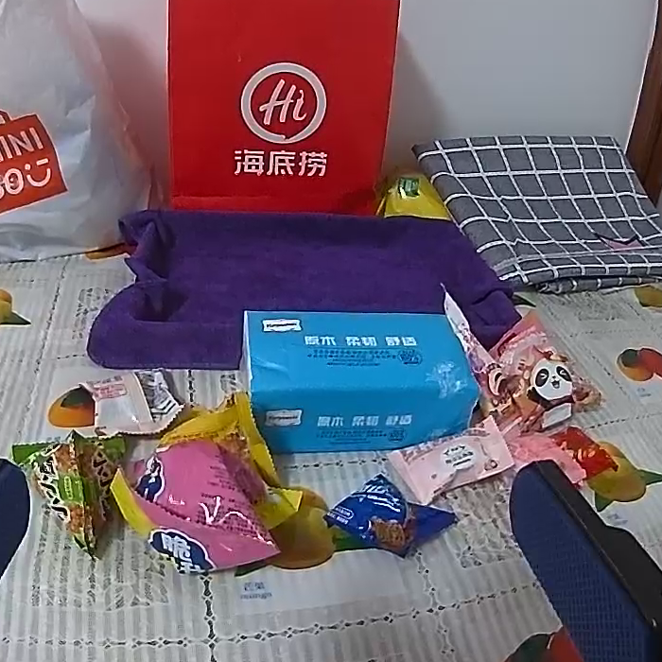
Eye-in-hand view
The blue tissue box at column 336, row 382 remains still. In the picture, must the small blue packet at column 377, row 514 travel down or up to get to it?
(A) up (B) down
(A)
Estimate the width of the blue tissue box at column 336, row 382: is it below 6 in?
(A) Yes (B) No
(A)
How do I get the pink packet at column 430, row 467 to the location of the blue tissue box at column 336, row 382? Answer in camera directions: left/right, up/down, forward/back.
(A) 2.5 in right, 2.2 in up, 0.2 in forward (B) 2.5 in left, 2.2 in down, 0.2 in forward (C) 2.5 in left, 2.2 in up, 0.2 in forward (D) 2.5 in right, 2.2 in down, 0.2 in forward
(C)
